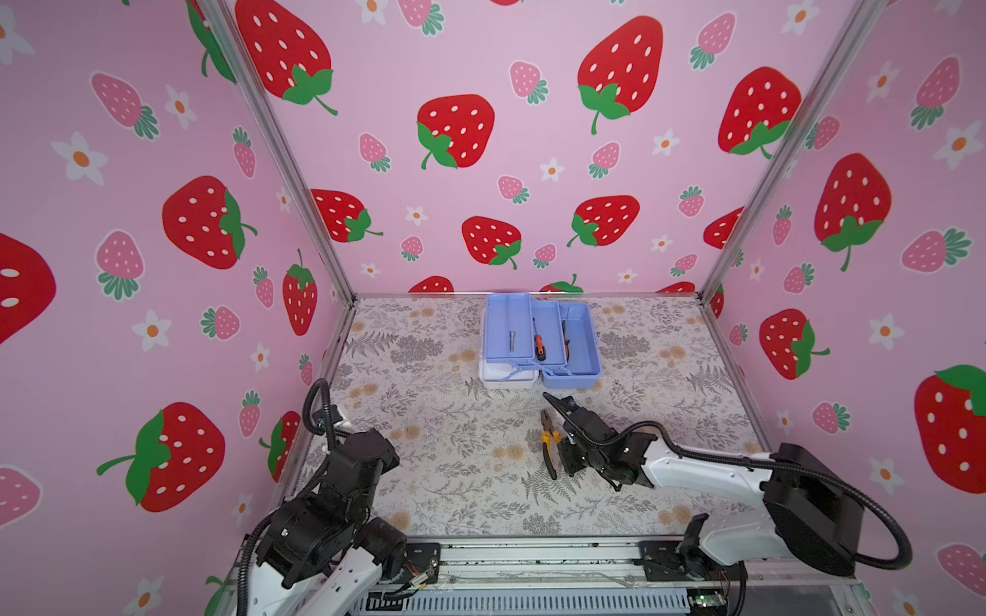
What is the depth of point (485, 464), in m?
0.890
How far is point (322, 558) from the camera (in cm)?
44.8
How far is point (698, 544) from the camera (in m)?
0.639
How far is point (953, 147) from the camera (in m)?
0.569
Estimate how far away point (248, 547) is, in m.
0.443
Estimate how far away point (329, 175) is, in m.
0.961
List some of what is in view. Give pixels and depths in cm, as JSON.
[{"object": "orange handled pliers", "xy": [567, 342], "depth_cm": 110.8}, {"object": "orange screwdriver long", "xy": [539, 345], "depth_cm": 99.9}]
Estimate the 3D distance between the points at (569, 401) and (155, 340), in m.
0.728
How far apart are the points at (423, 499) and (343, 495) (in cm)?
39.6
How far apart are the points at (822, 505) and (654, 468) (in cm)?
20.0
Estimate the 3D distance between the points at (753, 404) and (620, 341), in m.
0.396
